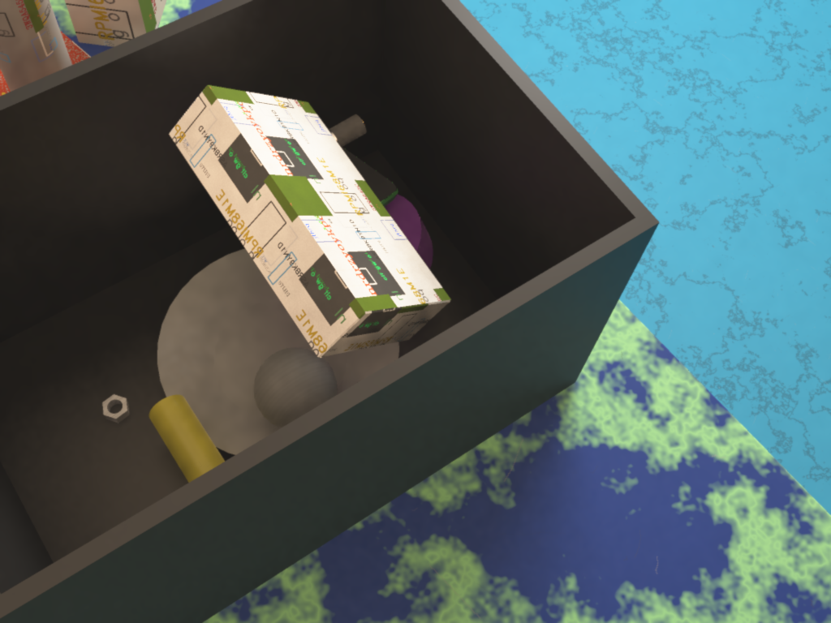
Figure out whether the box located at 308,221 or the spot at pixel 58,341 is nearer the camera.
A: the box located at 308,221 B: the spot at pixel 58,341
A
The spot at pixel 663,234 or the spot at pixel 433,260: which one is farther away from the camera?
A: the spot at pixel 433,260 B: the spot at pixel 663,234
B
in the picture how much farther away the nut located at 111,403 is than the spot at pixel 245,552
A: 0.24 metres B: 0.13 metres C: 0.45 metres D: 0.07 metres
B
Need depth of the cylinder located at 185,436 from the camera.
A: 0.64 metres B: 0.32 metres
A
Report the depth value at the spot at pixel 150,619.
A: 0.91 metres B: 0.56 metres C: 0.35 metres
B
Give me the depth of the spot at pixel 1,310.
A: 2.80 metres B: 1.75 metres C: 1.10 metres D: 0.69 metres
D
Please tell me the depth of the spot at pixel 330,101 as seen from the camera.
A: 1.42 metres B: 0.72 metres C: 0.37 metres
B
